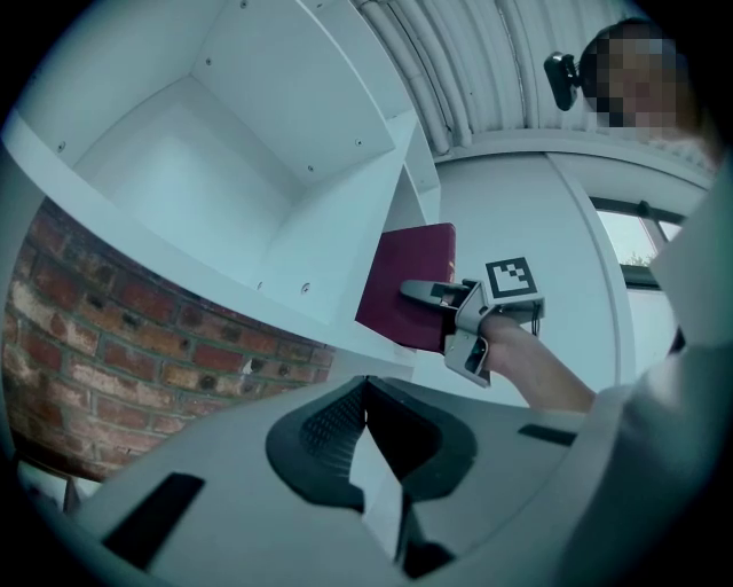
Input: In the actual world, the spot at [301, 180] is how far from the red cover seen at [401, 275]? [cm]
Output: That's roughly 32.1 cm.
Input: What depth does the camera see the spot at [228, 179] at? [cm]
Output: About 22.9 cm.
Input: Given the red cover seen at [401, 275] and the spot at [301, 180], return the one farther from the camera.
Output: The spot at [301, 180], I'd say.
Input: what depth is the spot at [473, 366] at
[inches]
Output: The camera is 6.9 in from the spot at [473, 366].
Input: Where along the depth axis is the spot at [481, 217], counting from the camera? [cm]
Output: I'd say 78.1 cm.
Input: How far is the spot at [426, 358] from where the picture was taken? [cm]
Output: It's roughly 65.1 cm from the lens.
